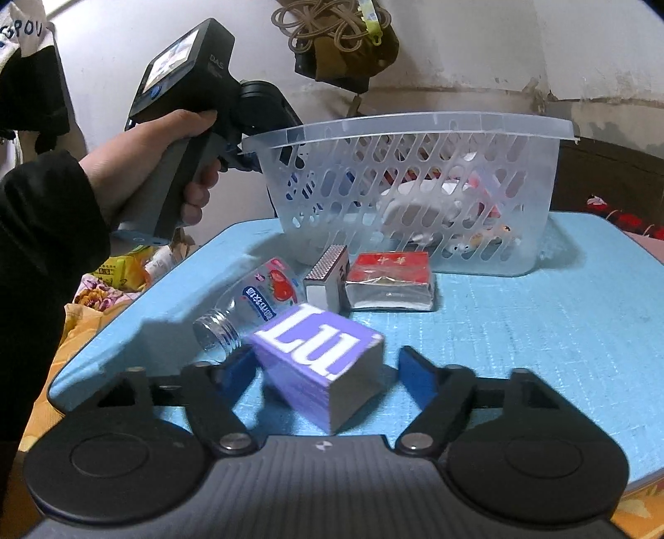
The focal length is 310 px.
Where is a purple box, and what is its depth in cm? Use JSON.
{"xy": [323, 360], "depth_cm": 11.1}
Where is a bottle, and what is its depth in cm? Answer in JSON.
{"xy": [270, 289], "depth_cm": 20.4}
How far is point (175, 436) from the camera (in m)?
0.053
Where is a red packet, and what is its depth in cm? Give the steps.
Position in the image: (397, 281)
Opposite edges: (346, 281), (434, 281)
Size in pixels = 434 − 346 = 88 px
Real size ≈ 5.9 cm
Depth = focal length × real size / size in pixels = 310 × 5.9 / 88 = 20.8 cm
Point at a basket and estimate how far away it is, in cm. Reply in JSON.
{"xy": [460, 188], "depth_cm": 20.3}
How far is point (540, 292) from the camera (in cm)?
19.8
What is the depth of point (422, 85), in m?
0.848
